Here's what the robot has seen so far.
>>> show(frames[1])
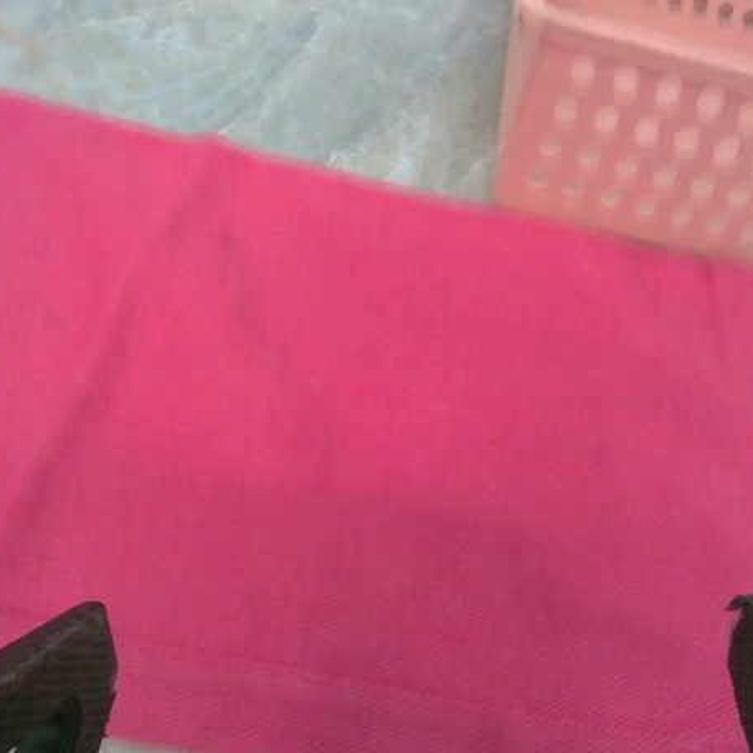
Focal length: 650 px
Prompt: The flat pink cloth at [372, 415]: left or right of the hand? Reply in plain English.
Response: I'd say left.

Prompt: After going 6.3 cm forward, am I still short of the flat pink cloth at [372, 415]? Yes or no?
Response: Yes.

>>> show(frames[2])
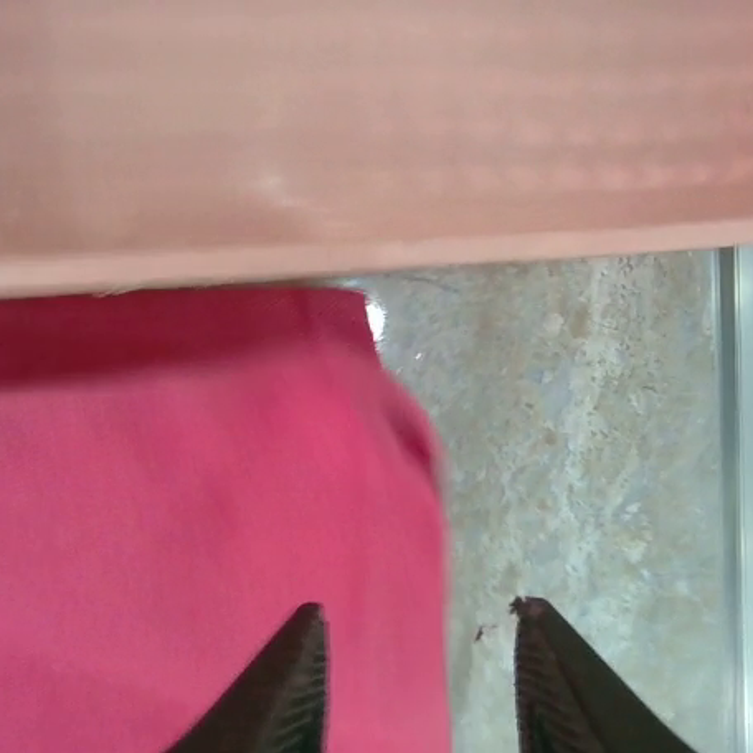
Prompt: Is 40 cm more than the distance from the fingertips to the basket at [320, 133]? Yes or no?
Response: Yes.

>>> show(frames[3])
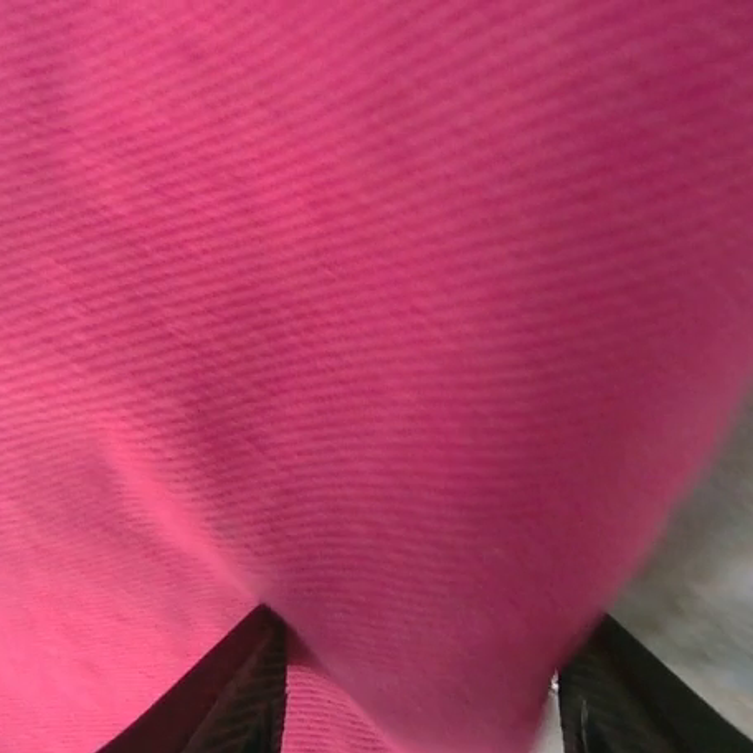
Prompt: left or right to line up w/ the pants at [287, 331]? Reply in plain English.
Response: Looks like left.

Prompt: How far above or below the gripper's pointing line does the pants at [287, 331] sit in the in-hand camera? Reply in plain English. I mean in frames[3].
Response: 4.5 cm up.

